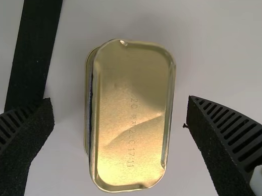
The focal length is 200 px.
[INFO] dist the point at [152, 177] to the counter at [233, 35] (meters): 0.143
[INFO] the black strip at [36, 40] compared to the counter at [233, 35], nearer: black strip
[INFO] the point at [250, 54] z distance from camera (meters): 0.185
[INFO] measured depth of the point at [82, 153] (meters): 0.159
[INFO] the point at [178, 108] depth value (meters): 0.174
[INFO] range to the point at [152, 177] (meters): 0.124
[INFO] the point at [79, 132] depth from viewpoint (meters): 0.156
[INFO] distance camera to the point at [78, 185] (meters): 0.161
